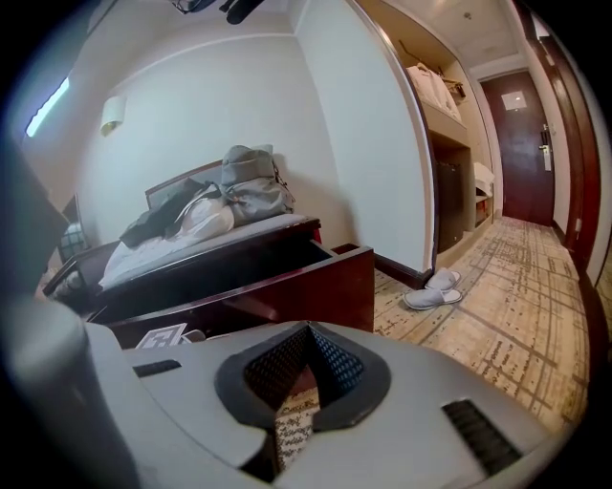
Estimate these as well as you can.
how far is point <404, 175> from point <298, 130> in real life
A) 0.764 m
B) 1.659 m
A
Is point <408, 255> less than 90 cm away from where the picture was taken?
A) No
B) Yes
B
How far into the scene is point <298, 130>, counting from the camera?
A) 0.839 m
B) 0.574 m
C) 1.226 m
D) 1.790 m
A
